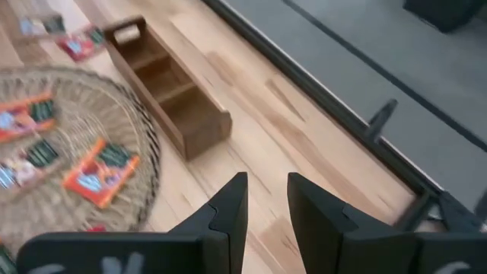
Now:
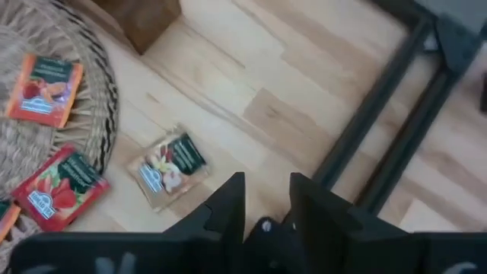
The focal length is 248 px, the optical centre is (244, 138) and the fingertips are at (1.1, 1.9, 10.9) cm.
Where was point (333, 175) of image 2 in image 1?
out of view
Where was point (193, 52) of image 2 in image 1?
[230, 170]
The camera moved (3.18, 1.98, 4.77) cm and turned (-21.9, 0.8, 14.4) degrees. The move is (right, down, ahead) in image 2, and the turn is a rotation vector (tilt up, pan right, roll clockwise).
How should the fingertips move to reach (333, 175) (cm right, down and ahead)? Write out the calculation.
Match in image 1: out of view, so can't triangulate
Depth: about 26.4 cm
Right of the camera = (x - centre x) * depth / focal length = (333 - 244) * 26.4 / 248 = 9.5 cm
Down from the camera = (y - centre y) * depth / focal length = (175 - 138) * 26.4 / 248 = 3.9 cm
From the fingertips = (right, down, depth) - fingertips = (9.5, 3.9, 26.4) - (1.1, 1.9, 10.9) = (8.4, 2.0, 15.5) cm
If I closed now, would that point be between the fingertips? no
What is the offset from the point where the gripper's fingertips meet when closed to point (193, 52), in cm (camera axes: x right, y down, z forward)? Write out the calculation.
Match in image 1: (230, 170)
Lens distortion: small
With the camera's turn undone = (230, 170) rotated by (21.9, -0.8, -14.4) degrees = (223, 78)
Shift in x = 223 - 193 = 30 px
Pixels from centre = 223 - 244 = -21 px
Depth = (focal length * move right - pixels from centre * move ahead) / shift = (248 * 3.18 - (-21) * 4.77) / 30 = (788.64 - (-100.17)) / 30 = 888.81 / 30 = 29.6 cm
Right of the camera = (x - centre x) * depth / focal length = (193 - 244) * 29.6 / 248 = -6.1 cm
Down from the camera = (y - centre y) * depth / focal length = (52 - 138) * 29.6 / 248 = -10.3 cm
From the fingertips = (right, down, depth) - fingertips = (-6.1, -10.3, 29.6) - (1.1, 1.9, 10.9) = (-7.2, -12.2, 18.7) cm
If I closed now, would that point be between the fingertips? no
